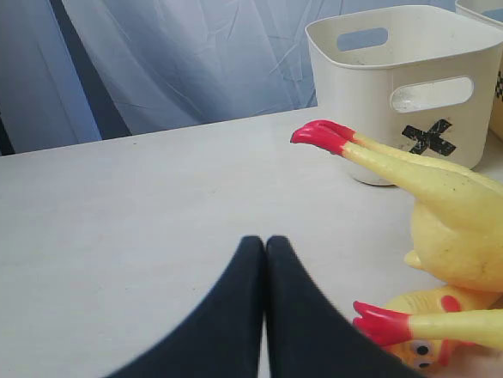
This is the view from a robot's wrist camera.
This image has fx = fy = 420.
Input: How far must the jaws travel forward to reach the level of the chicken @ (473, 223)? Round it. Don't use digits.
Output: Thirteen centimetres
Input: can u tell if the chicken @ (473, 223) is left or right of gripper
Output: Right
